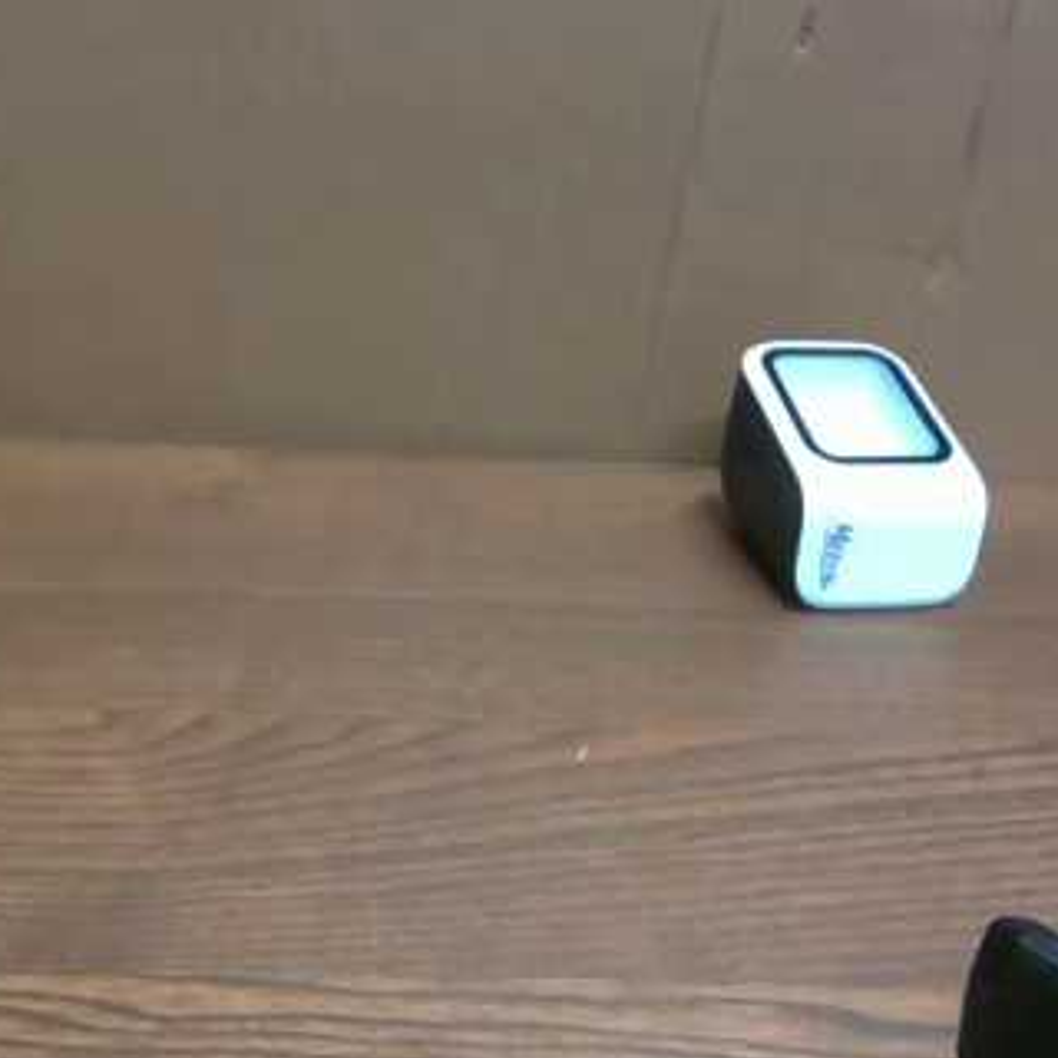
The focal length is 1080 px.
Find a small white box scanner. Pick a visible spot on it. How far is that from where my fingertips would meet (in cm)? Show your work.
Where the fingertips would meet: at (370, 977), depth ≈ 9.5 cm
Small white box scanner: at (851, 477), depth ≈ 47.2 cm
Ahead = object depth - fingertip depth = 47.2 - 9.5 = 37.7 cm
Right of the fingertips ≈ 20.8 cm
Down from the fingertips ≈ -8.7 cm
Total distance = √(ahead² + right² + down²) = √(37.7² + 20.8² + (-8.7)²) = 43.9 cm
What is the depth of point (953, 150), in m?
0.552
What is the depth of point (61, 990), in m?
0.294
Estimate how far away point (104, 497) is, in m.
0.560
